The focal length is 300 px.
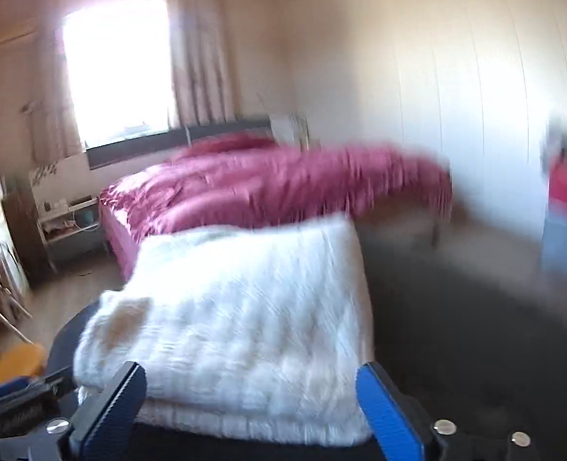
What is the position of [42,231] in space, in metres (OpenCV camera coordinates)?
(-1.841, -0.073, 1.805)

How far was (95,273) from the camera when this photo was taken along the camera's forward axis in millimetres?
1815

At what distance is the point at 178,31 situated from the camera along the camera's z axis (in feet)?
7.51

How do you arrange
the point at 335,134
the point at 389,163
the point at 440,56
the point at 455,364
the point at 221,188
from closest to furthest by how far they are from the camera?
1. the point at 455,364
2. the point at 221,188
3. the point at 389,163
4. the point at 440,56
5. the point at 335,134

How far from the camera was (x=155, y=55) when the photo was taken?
228.8cm

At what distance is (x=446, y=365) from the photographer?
0.676 feet

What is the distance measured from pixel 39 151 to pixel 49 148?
0.299ft

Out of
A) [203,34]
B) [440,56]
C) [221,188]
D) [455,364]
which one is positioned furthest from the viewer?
[203,34]

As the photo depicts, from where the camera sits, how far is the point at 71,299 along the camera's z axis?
1.48 meters

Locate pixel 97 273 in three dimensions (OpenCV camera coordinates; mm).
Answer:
(-1307, 264, 1829)

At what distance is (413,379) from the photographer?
0.20m

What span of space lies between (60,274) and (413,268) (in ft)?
8.09

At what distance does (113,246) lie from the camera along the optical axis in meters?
1.56

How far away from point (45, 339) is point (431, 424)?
1684mm

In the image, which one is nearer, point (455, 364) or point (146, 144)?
point (455, 364)

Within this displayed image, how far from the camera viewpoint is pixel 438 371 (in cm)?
20.2

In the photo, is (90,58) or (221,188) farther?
(90,58)

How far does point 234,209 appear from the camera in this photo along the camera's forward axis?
788mm

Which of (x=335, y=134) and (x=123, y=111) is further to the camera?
(x=335, y=134)

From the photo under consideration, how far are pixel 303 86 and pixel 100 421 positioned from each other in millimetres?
3607

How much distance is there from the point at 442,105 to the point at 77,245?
10.266ft

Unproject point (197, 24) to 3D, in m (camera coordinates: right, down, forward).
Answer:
(-0.743, -2.065, 2.376)

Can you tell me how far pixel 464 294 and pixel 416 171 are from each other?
3.780 feet
